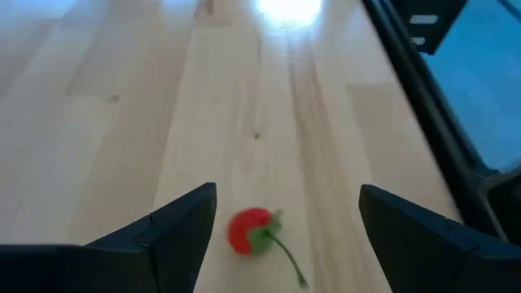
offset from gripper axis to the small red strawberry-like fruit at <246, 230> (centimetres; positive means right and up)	(-1.9, -3.5)
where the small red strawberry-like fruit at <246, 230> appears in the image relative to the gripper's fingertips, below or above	below
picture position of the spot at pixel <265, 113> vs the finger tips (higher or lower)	higher
